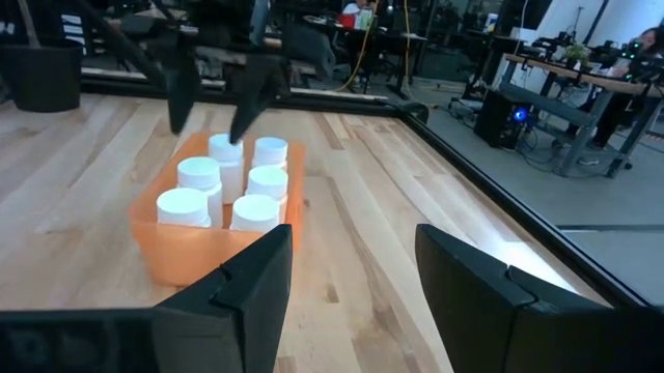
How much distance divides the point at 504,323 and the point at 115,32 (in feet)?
2.459

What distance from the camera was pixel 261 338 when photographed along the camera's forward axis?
2.76 inches

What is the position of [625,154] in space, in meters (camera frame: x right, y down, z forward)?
(2.422, -0.263, 2.724)

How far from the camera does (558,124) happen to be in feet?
10.613

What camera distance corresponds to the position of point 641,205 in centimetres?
238.9

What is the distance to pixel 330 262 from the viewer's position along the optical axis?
12.76 inches

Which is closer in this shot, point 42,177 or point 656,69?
point 42,177

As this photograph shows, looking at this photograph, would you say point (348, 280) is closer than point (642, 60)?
Yes

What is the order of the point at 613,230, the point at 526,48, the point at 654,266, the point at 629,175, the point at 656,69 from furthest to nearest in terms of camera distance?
1. the point at 526,48
2. the point at 629,175
3. the point at 656,69
4. the point at 613,230
5. the point at 654,266

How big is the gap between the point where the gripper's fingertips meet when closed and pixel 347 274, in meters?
0.215

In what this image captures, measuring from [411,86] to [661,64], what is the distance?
2.436 m

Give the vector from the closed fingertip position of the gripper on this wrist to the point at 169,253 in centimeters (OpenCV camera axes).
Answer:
(-12.4, 2.9, 12.9)

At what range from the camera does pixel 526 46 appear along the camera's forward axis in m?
3.359

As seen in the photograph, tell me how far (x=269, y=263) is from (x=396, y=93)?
3.950 metres

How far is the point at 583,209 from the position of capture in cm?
218.8

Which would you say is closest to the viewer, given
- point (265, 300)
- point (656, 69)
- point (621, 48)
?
point (265, 300)

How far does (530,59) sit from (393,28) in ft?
4.360

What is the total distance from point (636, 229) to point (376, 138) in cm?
235.7

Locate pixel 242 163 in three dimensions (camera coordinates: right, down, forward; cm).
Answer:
(-9.2, -2.5, 35.4)

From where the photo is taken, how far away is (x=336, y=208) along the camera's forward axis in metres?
0.409

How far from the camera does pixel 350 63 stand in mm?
3565

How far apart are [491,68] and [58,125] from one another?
388.6 cm

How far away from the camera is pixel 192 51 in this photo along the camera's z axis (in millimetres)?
298

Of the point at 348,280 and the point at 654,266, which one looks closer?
the point at 348,280

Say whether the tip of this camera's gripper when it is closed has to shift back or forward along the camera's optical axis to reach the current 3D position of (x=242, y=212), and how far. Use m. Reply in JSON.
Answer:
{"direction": "forward", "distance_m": 0.137}

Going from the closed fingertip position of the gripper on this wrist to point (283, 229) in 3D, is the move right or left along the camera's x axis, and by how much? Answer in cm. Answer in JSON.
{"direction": "left", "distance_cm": 2.4}

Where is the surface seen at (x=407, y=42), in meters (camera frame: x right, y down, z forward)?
(0.806, -1.494, 3.470)
